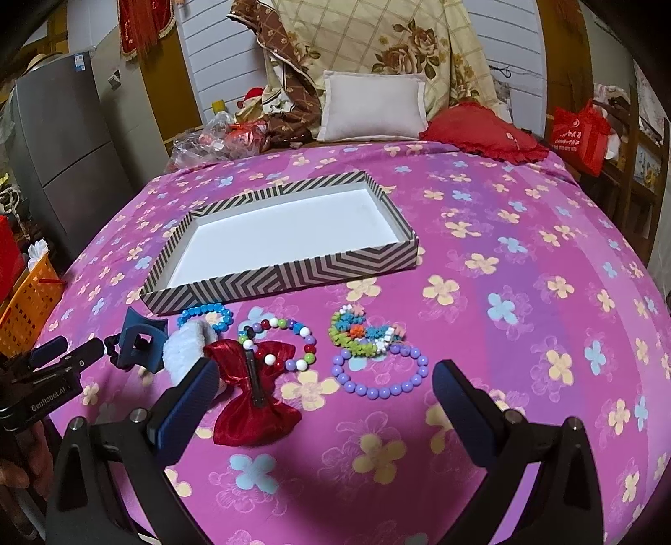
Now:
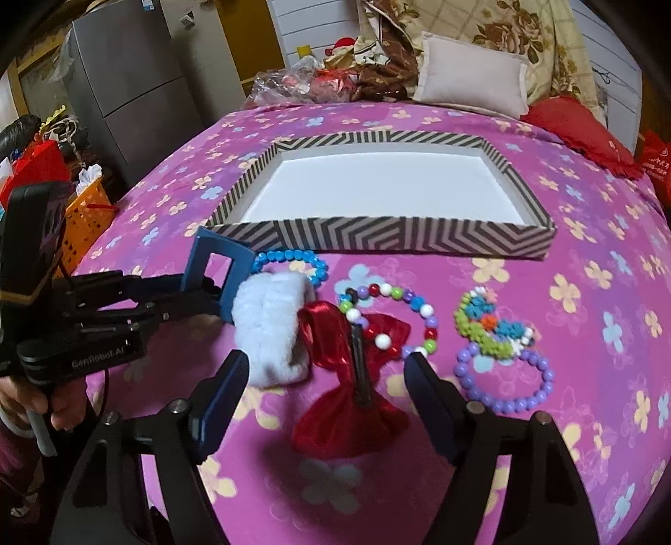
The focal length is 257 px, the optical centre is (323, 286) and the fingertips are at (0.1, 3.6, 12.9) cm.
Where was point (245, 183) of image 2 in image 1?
[167, 253]
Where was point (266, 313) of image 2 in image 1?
[183, 356]
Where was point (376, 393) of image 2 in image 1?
[273, 397]
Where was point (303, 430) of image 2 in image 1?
[219, 427]
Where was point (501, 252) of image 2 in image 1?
[369, 271]
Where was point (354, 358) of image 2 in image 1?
[250, 374]
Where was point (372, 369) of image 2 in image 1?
[266, 381]
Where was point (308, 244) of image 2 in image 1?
[215, 298]
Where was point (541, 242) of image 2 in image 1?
[406, 254]
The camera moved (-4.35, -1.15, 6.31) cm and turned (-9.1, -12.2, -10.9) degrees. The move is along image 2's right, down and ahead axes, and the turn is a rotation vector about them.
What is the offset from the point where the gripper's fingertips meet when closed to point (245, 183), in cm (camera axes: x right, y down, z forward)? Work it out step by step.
Match in image 1: (167, 253)
Lens distortion: noticeable, but triangulation still works here
With the camera's turn undone = (167, 253) rotated by (9.1, 12.2, 10.9) degrees = (241, 193)
Shift in y = 193 - 183 = 10 px
Pixels from centre = 193 - 286 = -93 px
Depth = (focal length * move down - pixels from centre * move ahead) / shift = (257 * (-1.15) - (-93) * 6.31) / 10 = (-295.55 - (-586.83)) / 10 = 291.28 / 10 = 29.1 cm
Right of the camera ≈ -9.8 cm
Down from the camera ≈ -12.9 cm
From the fingertips = (right, down, depth) - fingertips = (-9.8, -12.9, 29.1) - (0.1, 3.6, 12.9) = (-9.9, -16.5, 16.2) cm
Between the fingers? no
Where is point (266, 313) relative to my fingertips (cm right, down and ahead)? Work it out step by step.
Match in image 1: (183, 356)
Lens distortion: too large to triangulate
Depth by eye ≈ 15.3 cm
Right of the camera = (x - centre x) * depth / focal length = (266 - 323) * 15.3 / 257 = -3.4 cm
Down from the camera = (y - centre y) * depth / focal length = (313 - 286) * 15.3 / 257 = 1.6 cm
From the fingertips = (right, down, depth) - fingertips = (-3.4, 1.6, 15.3) - (0.1, 3.6, 12.9) = (-3.5, -2.0, 2.4) cm
Between the fingers? no
